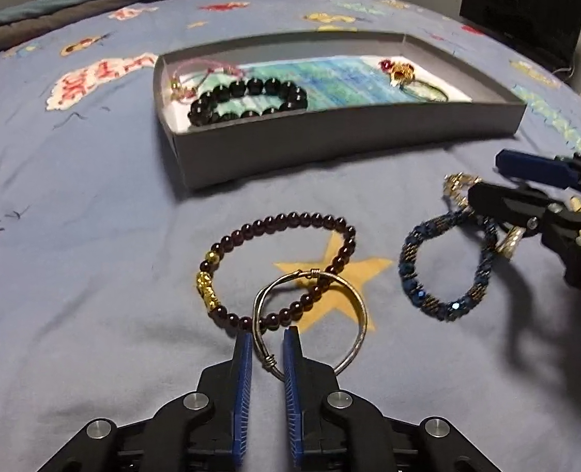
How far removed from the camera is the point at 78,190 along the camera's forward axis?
16.9 cm

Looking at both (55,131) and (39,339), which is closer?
(39,339)

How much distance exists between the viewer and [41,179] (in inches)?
7.03

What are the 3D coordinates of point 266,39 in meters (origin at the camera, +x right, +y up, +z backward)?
(-0.021, 0.205, -0.284)

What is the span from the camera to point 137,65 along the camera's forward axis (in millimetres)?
318

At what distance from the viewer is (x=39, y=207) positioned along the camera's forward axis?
0.158m

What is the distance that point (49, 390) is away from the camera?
0.274 feet

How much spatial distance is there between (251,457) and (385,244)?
10.9cm

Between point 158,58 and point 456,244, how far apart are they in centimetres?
28.4

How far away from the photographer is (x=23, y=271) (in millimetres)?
118

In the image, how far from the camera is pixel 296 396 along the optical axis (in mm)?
77

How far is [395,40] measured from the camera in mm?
326

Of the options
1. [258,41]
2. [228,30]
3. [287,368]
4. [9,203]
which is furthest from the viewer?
[228,30]

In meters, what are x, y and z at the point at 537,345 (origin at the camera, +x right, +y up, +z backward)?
(0.126, -0.051, -0.117)

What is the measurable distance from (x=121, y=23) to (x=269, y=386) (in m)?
0.822

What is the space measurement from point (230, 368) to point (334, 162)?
0.430 ft

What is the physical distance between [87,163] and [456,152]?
0.852ft

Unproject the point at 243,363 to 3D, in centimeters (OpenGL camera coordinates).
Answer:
(-1.5, -4.0, -9.4)

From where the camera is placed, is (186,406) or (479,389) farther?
(479,389)

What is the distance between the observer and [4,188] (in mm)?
172

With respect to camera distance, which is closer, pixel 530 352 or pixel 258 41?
pixel 530 352

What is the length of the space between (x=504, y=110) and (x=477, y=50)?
466 mm

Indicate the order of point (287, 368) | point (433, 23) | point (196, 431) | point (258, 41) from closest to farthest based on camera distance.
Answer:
1. point (196, 431)
2. point (287, 368)
3. point (258, 41)
4. point (433, 23)
